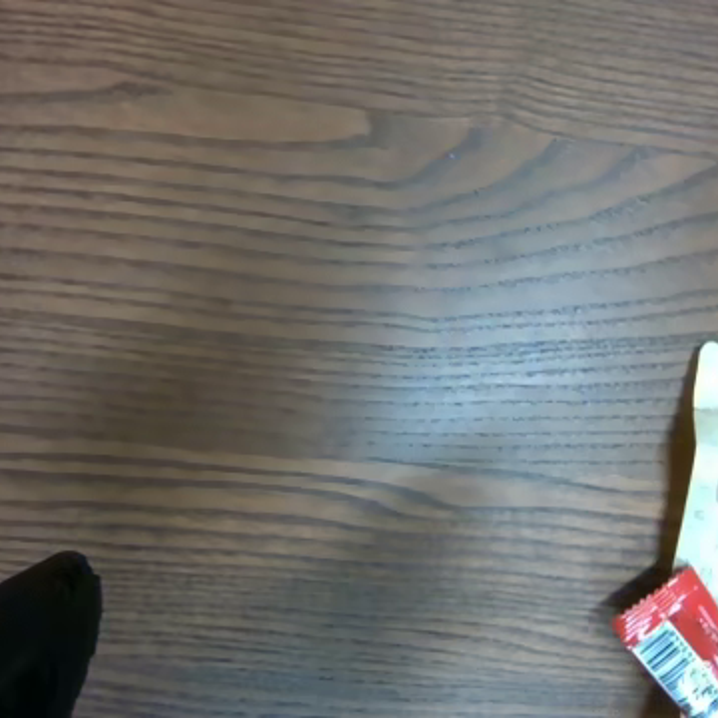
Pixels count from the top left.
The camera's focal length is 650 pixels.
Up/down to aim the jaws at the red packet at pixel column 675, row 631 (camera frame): down
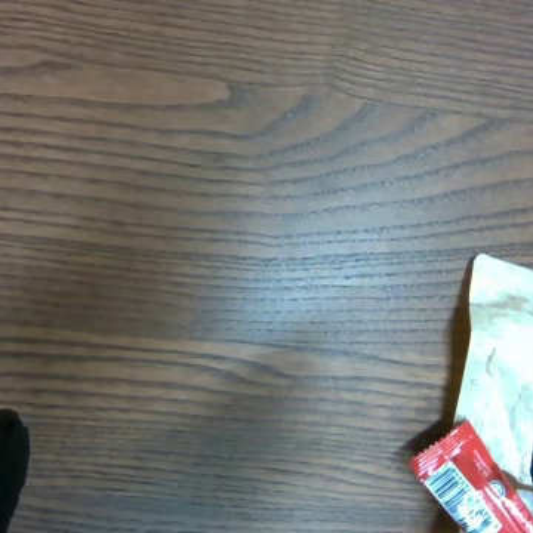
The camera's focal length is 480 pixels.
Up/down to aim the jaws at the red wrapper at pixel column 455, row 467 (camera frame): down
